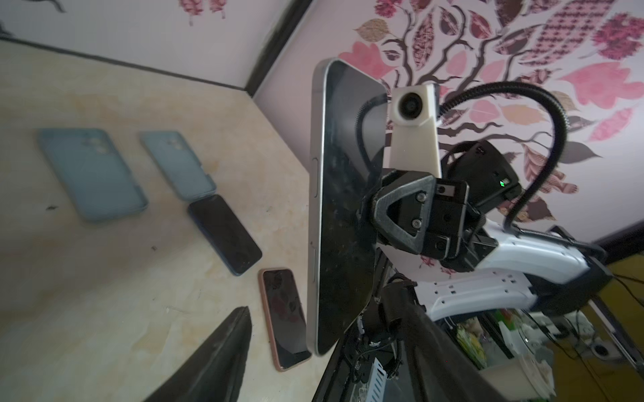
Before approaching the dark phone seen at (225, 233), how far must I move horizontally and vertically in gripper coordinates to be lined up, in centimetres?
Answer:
Left by 18.1 centimetres and down by 16.0 centimetres
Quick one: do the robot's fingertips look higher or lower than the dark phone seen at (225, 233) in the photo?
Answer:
Lower
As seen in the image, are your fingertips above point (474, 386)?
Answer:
Yes
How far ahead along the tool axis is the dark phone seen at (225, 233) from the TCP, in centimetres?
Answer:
27.3 centimetres
